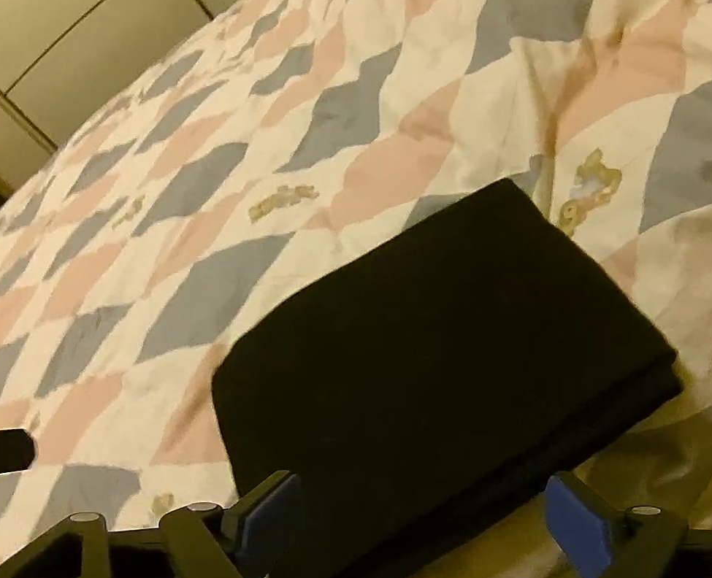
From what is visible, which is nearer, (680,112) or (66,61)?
(680,112)

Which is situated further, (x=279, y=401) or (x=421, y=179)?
(x=421, y=179)

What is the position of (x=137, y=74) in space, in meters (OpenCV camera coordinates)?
(-0.915, -0.905, 2.021)

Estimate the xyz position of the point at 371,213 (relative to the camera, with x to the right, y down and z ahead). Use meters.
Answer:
(0.013, -0.069, 0.497)

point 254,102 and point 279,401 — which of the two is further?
point 254,102

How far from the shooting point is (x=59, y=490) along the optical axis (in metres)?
0.504

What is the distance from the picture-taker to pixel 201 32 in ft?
3.911

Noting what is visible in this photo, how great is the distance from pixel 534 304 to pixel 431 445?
10.5 cm

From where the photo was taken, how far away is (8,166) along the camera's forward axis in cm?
201.4

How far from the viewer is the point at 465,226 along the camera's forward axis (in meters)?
0.374

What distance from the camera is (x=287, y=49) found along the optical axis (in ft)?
2.767

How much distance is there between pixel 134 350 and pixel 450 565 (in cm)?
42.2

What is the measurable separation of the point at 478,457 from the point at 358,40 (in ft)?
1.728

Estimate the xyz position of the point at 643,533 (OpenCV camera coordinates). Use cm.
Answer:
(4.7, 4.0, 7.4)

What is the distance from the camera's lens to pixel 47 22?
1757 millimetres

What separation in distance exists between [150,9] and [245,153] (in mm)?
1679

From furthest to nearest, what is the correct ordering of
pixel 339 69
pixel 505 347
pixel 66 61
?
pixel 66 61
pixel 339 69
pixel 505 347

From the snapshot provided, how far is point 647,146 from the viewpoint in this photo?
0.329 meters

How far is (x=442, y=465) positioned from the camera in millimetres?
296

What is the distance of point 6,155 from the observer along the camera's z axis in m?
1.982

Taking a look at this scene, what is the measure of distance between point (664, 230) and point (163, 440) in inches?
17.24

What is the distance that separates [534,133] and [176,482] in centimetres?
40.8

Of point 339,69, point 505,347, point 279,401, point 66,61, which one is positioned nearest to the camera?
point 505,347
